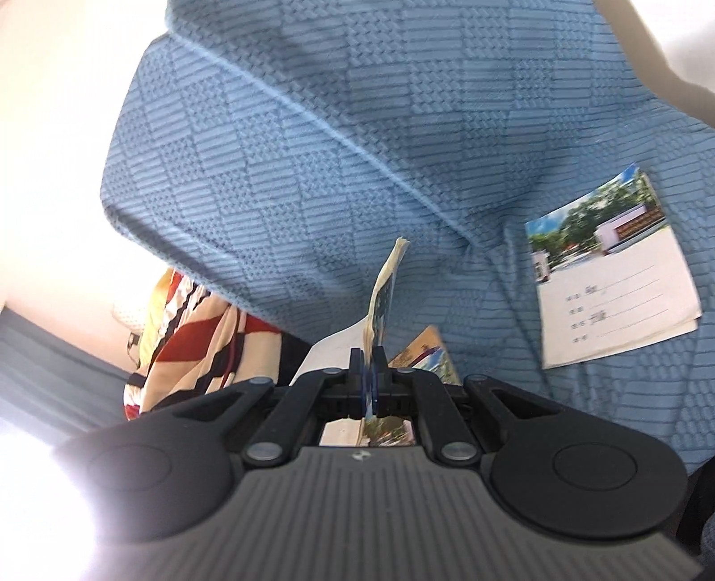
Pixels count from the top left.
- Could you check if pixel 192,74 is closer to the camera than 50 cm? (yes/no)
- Yes.
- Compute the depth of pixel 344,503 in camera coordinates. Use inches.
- Somewhere near 1.8 in.
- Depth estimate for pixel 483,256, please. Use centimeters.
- Looks like 42.7 cm.
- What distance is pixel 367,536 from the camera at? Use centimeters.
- Roughly 3.8 cm from the viewpoint.
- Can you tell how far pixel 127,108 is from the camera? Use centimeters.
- That's 31.8 cm.
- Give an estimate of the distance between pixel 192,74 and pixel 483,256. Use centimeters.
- Around 44.3 cm.
